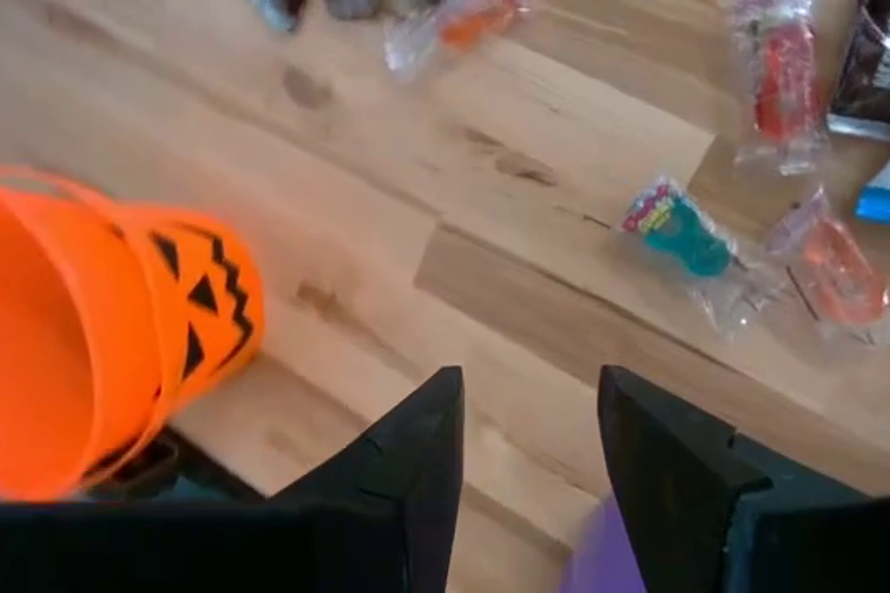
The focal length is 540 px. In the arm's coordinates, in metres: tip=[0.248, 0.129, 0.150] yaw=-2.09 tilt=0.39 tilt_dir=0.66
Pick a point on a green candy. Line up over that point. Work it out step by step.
Green candy: pixel (684, 233)
Going straight down, the gripper lands at: (632, 269)
Error right in the picture ≈ 0.023 m
Error up in the picture ≈ 0.019 m
Picture right, in the arm's axes = (cos(yaw), sin(yaw)) = (cos(-2.09), sin(-2.09)) = (-0.496, -0.868)
Picture up, in the arm's axes = (-sin(yaw), cos(yaw)) = (0.868, -0.496)
Move = error right × picture right + error up × picture up = 0.023 × (-0.496, -0.868) + 0.019 × (0.868, -0.496) = (0.005, -0.029) m
Target = tip + move = (0.248, 0.129) + (0.005, -0.029) = (0.253, 0.100) m
Distance to move = √(0.005² + (-0.029)²) = 0.029 m
Lined up before the move (within 0.02 m)? 0.029 ≥ 0.02, so no
